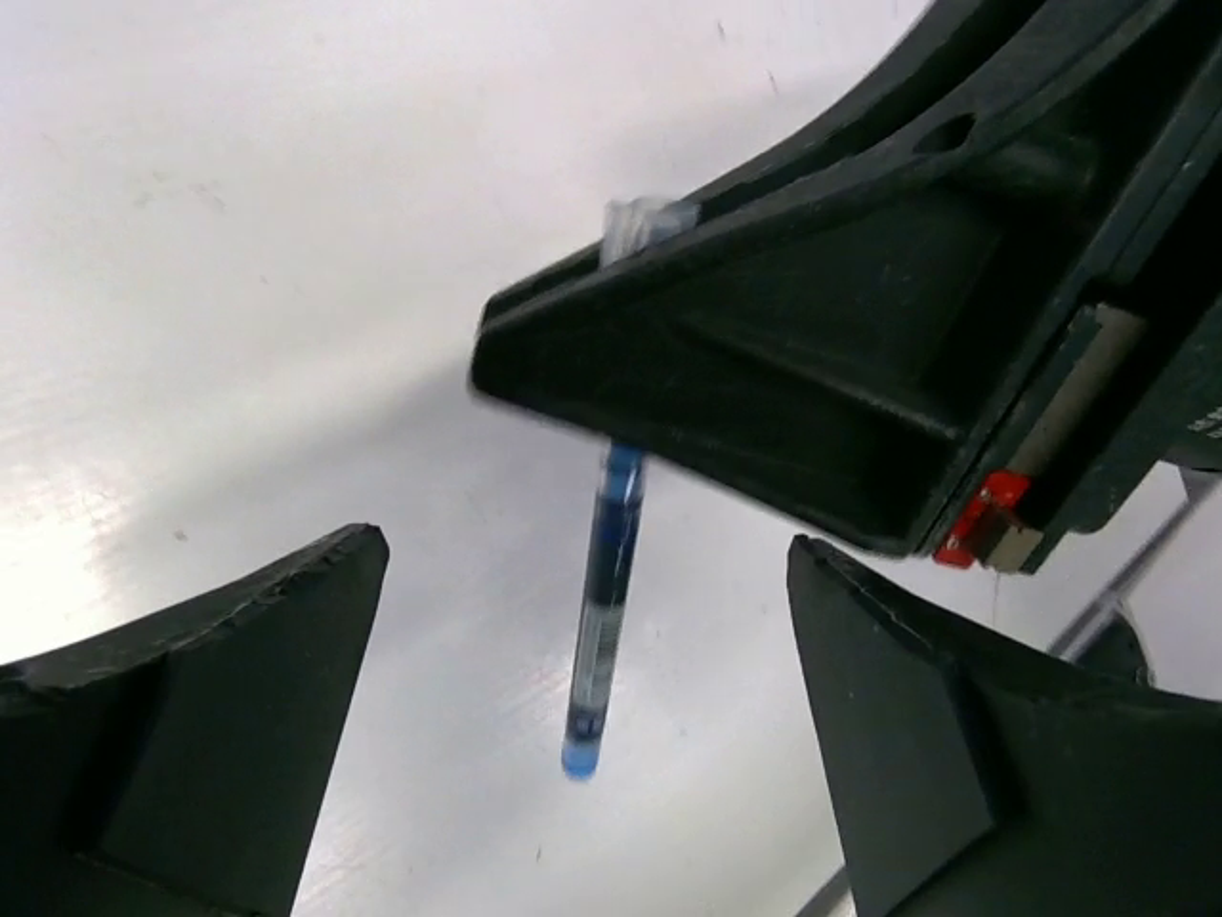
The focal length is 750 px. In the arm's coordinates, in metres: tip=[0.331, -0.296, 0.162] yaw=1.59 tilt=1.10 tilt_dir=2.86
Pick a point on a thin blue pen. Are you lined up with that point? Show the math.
Thin blue pen: pixel (606, 612)
Where the gripper would land if it went straight down: (399, 557)
Gap right in the image ≈ 0.014 m
Gap up in the image ≈ -0.013 m
Image right, in the arm's axes = (cos(yaw), sin(yaw)) = (cos(1.59), sin(1.59)) = (-0.019, 1.000)
Image up, in the arm's axes = (-sin(yaw), cos(yaw)) = (-1.000, -0.019)
Move = gap right × image right + gap up × image up = 0.014 × (-0.019, 1.000) + (-0.013) × (-1.000, -0.019) = (0.013, 0.014) m
New position = tip + move = (0.331, -0.296) + (0.013, 0.014) = (0.344, -0.282) m
Length of the move = √(0.013² + 0.014²) = 0.019 m
Lined up (within 0.02 m)? 0.019 < 0.02, so yes
